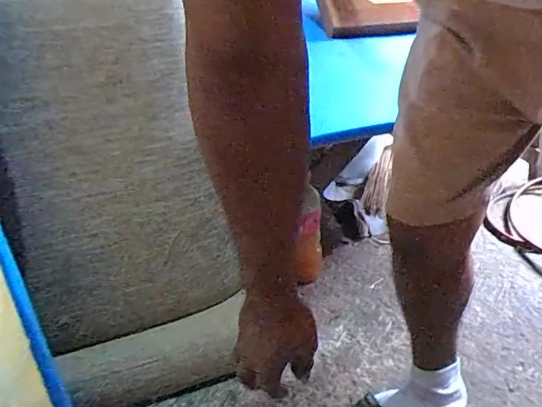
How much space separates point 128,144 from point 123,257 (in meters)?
0.186

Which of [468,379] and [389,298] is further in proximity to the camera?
[389,298]

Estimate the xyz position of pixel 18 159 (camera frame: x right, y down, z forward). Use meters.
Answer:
(-0.291, -0.054, 0.591)

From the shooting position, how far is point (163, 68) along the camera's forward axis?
0.607 meters

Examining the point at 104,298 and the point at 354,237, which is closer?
the point at 104,298

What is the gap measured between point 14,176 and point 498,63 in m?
0.560

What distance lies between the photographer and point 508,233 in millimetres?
1071

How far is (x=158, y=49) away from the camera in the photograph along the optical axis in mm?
596

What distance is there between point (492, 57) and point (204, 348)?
2.106 ft

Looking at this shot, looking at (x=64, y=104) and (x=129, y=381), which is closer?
(x=64, y=104)

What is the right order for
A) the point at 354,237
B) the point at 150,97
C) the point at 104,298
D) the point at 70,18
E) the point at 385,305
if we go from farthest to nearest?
the point at 354,237 > the point at 385,305 > the point at 104,298 > the point at 150,97 > the point at 70,18

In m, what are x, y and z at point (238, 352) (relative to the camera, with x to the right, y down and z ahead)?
(-0.050, 0.260, 0.829)

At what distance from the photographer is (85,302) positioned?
74.0cm

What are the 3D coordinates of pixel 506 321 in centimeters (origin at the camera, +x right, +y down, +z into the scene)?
(48.5, 24.5, 87.3)

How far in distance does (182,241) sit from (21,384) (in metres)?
0.256

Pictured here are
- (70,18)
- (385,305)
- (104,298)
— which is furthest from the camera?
(385,305)

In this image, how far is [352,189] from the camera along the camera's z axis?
4.287 feet

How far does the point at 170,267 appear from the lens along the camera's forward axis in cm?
75.3

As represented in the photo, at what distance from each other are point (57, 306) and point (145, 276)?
0.119 m

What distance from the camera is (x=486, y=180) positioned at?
1.584 feet

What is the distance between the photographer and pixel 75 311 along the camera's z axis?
0.741m

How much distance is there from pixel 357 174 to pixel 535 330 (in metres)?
0.644

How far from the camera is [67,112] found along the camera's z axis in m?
0.603
